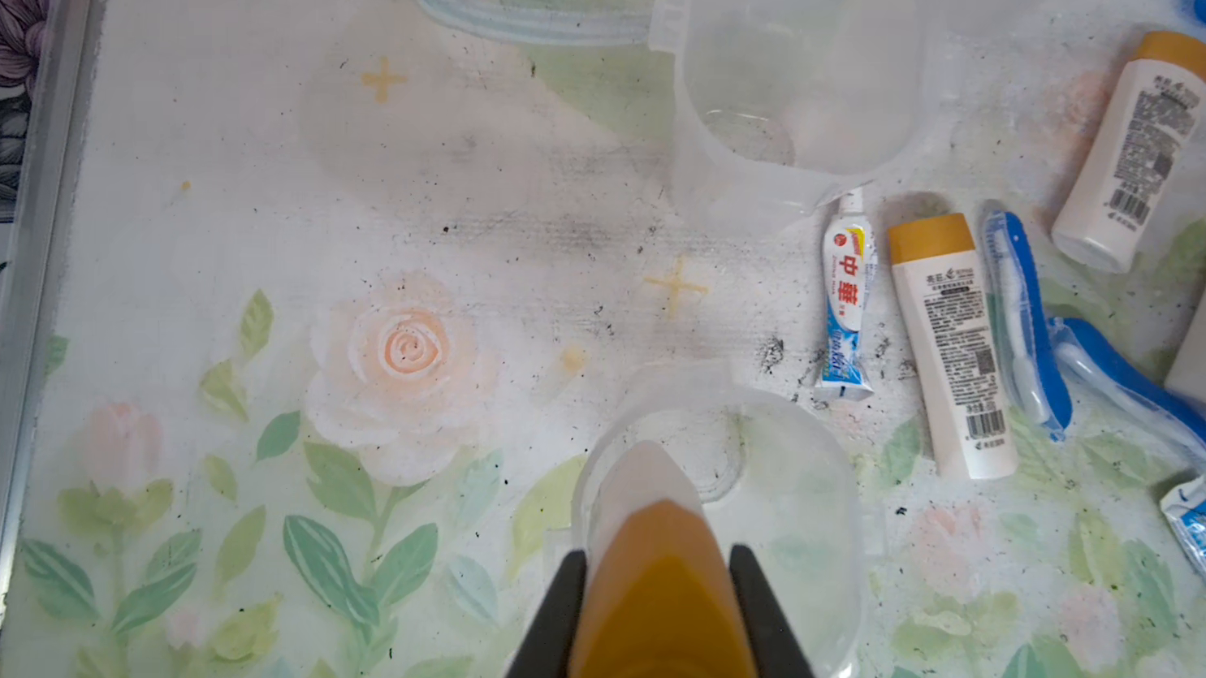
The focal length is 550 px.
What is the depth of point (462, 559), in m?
0.267
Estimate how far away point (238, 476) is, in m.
0.268
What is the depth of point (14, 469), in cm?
27.1
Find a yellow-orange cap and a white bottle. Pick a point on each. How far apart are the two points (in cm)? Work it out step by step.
Yellow-orange cap: at (931, 236), depth ≈ 26.6 cm
White bottle: at (1169, 74), depth ≈ 27.4 cm
Offset in the image plane ≈ 14.6 cm
Depth offset = 27.4 - 26.6 = 0.8 cm
Total distance = √(offset in the image plane² + depth offset²) = √(14.6² + 0.8²) = 14.6 cm
